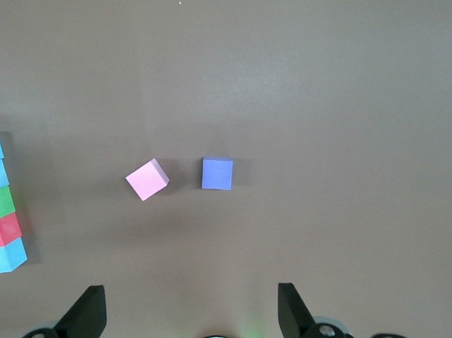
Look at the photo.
- In the left-right direction, how far is the pink block near [148, 179] from the fingers? Give it in cm. No need to be exact.
- 11 cm left
- How far does the hand need to go straight ahead to be even with the pink block near [148, 179]? Give it in cm. No need to be exact.
- Approx. 43 cm
